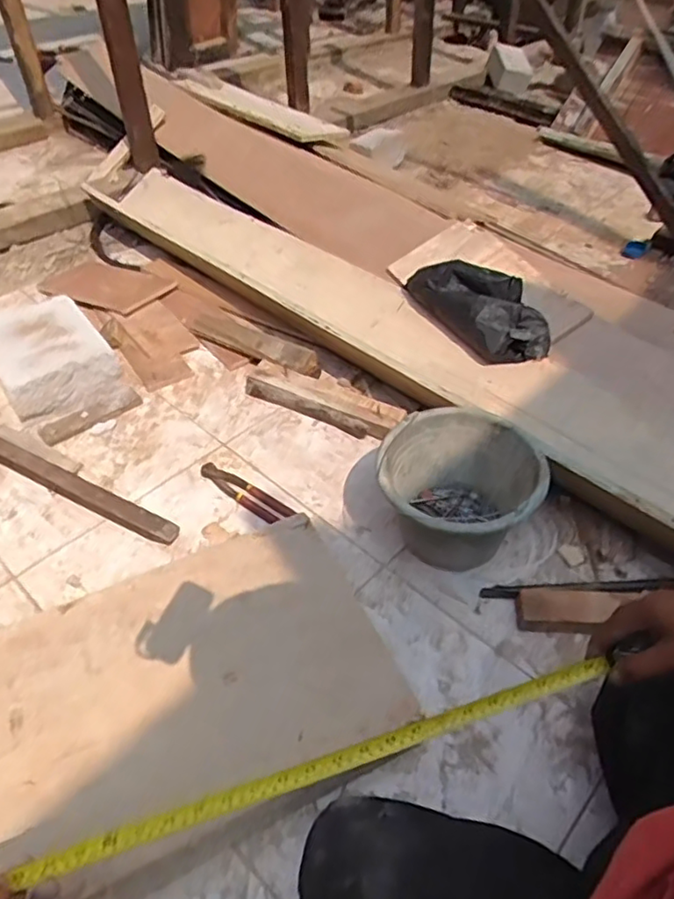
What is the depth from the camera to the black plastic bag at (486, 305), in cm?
125.8
